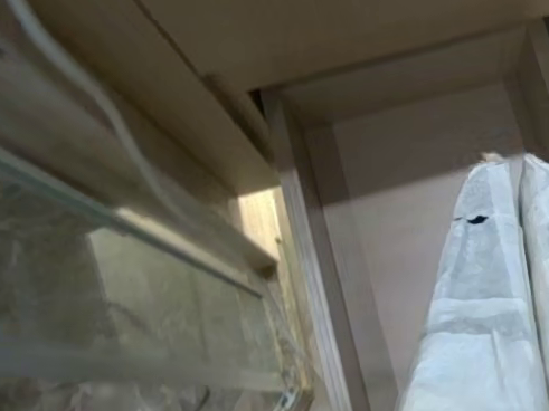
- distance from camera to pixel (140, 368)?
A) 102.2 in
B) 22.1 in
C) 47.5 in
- B)
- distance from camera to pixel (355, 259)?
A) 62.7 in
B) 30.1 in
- B)
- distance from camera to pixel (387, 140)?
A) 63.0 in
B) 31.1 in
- B)
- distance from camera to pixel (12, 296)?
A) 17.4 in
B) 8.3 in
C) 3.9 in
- A)
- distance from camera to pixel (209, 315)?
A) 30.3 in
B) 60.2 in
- A)
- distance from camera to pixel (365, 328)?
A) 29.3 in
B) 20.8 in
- A)
